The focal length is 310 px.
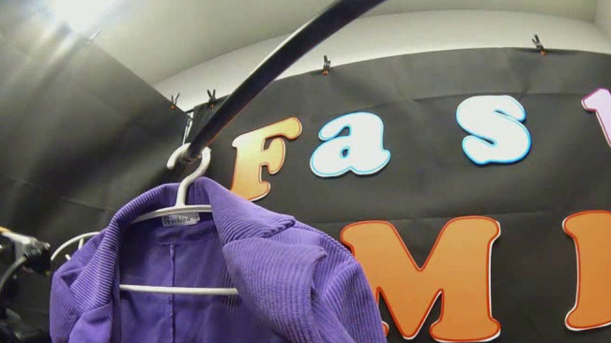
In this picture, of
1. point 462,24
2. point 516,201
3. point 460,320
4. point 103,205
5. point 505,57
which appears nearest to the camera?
point 460,320

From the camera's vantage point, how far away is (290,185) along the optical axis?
918 millimetres

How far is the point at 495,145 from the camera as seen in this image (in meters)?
0.678

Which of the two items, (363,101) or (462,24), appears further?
(462,24)

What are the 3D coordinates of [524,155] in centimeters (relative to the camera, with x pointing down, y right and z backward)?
(-7.2, 55.2, -62.5)

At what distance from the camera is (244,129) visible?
1176mm

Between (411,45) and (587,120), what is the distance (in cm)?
114.1

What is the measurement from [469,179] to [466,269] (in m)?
0.255

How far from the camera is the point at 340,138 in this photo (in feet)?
3.038

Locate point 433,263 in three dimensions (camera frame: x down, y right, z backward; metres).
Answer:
(0.234, 0.289, -0.607)

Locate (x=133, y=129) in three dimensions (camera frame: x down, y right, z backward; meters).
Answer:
(-0.242, -0.775, -1.192)

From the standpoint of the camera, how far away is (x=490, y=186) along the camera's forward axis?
0.632 metres

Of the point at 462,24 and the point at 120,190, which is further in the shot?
the point at 462,24

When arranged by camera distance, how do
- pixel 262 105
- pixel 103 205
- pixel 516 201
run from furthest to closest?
pixel 262 105, pixel 103 205, pixel 516 201

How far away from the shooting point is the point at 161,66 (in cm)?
244.7

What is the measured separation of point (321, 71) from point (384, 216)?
29.63 inches

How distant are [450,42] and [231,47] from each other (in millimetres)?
1682

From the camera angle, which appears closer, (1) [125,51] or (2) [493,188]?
(2) [493,188]

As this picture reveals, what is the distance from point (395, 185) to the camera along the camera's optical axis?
75.6 cm

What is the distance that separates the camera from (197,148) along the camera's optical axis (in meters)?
0.325

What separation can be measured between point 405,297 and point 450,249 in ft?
0.534

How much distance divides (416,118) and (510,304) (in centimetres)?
62.6

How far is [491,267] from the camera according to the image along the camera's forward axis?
1.764 feet
